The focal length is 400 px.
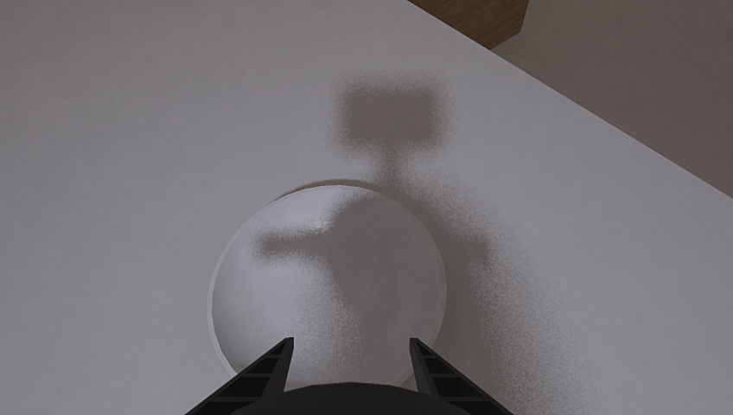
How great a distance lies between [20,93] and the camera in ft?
1.382

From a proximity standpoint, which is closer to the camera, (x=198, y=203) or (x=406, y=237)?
(x=406, y=237)

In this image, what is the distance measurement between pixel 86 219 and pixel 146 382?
153 millimetres

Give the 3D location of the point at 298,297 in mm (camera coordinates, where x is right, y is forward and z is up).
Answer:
(-46, 274, -62)

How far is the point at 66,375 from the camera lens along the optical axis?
0.850ft

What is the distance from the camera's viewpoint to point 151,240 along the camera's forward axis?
0.311 metres

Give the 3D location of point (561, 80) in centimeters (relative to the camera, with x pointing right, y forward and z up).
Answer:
(83.8, 171.7, 54.4)

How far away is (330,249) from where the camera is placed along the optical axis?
0.959ft

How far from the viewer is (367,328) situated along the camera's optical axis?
259 mm

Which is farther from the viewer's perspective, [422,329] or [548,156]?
[548,156]

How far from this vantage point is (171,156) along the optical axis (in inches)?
14.12

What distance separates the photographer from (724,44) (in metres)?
1.777

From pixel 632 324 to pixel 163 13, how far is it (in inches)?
22.49

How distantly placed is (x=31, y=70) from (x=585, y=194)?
1.884 ft

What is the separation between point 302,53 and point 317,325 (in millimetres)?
296

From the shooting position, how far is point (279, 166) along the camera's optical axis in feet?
1.129

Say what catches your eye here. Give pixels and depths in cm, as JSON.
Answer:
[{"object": "bowl", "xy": [328, 288], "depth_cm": 27.6}]

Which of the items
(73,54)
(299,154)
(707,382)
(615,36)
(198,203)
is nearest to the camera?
(707,382)
